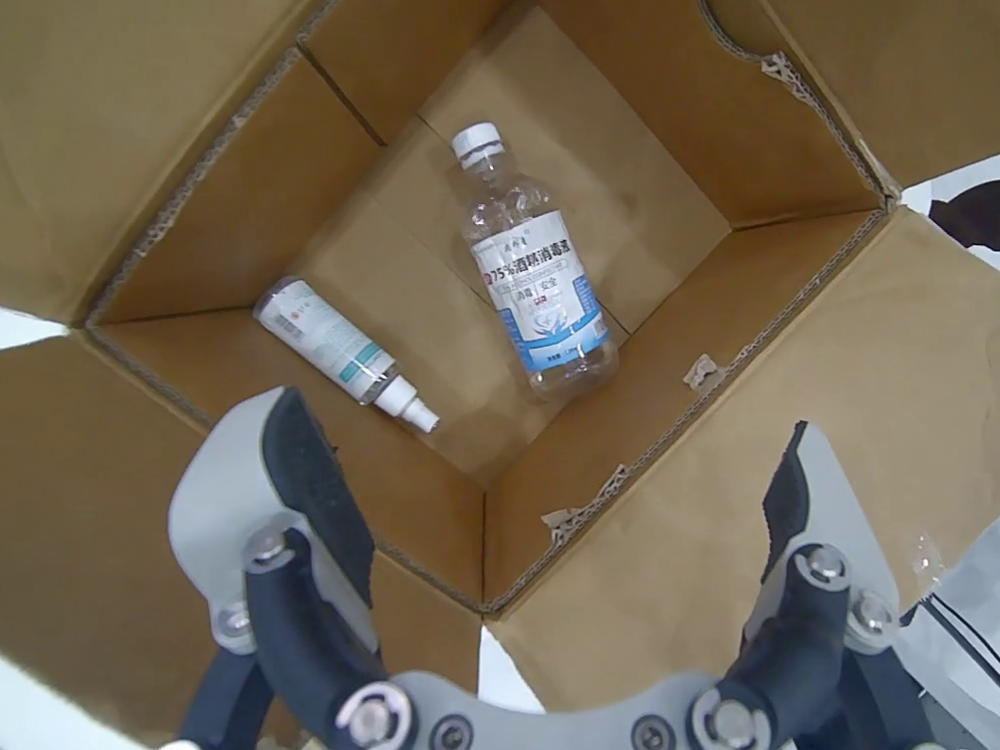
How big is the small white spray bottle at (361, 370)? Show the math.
Actual size ≈ 14.2 cm
Edges: (268, 290), (431, 431)
Size in the image = sqrt((431 - 268)^2 + (431 - 290)^2) = 216 px
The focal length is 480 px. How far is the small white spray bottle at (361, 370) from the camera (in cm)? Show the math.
Distance from the camera = focal length * actual size / size in the image = 480 * 14.2 / 216 = 31.6 cm
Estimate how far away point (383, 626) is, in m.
0.20
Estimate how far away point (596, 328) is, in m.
0.32
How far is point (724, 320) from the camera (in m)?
0.27
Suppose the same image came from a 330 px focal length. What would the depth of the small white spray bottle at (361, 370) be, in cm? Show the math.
Distance from the camera = focal length * actual size / size in the image = 330 * 14.2 / 216 = 21.7 cm
